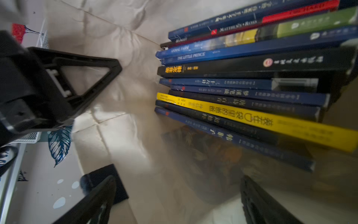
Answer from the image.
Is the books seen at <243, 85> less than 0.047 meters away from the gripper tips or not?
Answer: no
